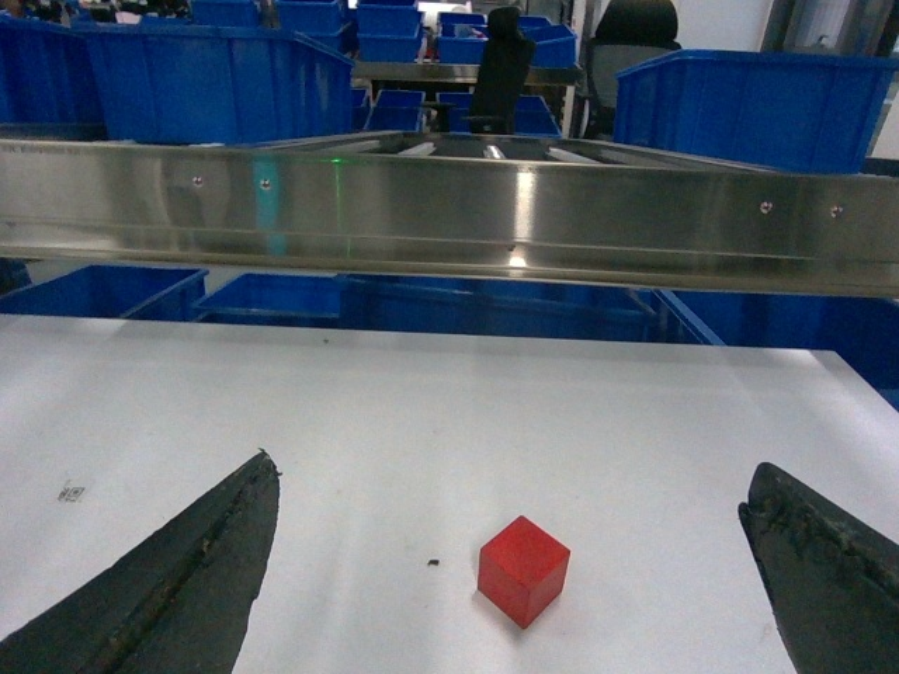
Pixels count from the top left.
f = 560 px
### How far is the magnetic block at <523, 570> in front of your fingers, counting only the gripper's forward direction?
Approx. 0.12 meters.

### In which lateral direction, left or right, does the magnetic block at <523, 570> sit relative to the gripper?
Right, I think.

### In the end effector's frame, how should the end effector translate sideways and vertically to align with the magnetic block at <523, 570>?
Go 0.02 meters to the right and 0.18 meters down.

